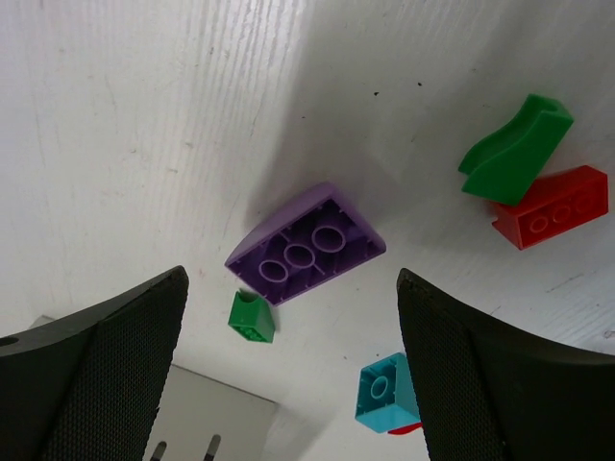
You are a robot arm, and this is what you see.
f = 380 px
Q1. The purple lego @ (x=317, y=237) or the green lego @ (x=503, y=165), farther from camera? Use a full sentence.
A1. Between the green lego @ (x=503, y=165) and the purple lego @ (x=317, y=237), the one that lies farther from the camera is the purple lego.

Q2. Set the gripper width for the green lego @ (x=503, y=165): how wide is it (centimetres)? Use a full sentence.
A2. Width-wise, the green lego @ (x=503, y=165) comes in at 2.0 cm.

